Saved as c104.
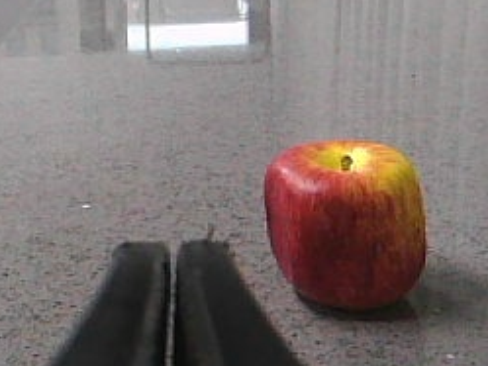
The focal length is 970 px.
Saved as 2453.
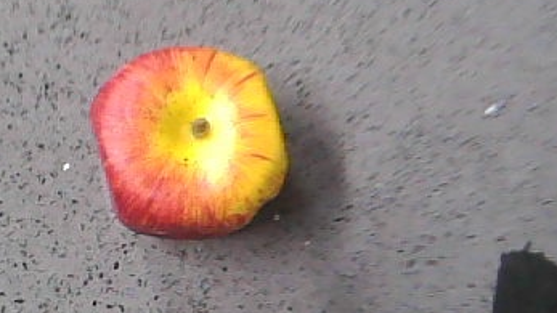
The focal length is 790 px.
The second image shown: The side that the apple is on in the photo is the left.
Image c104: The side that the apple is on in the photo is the right.
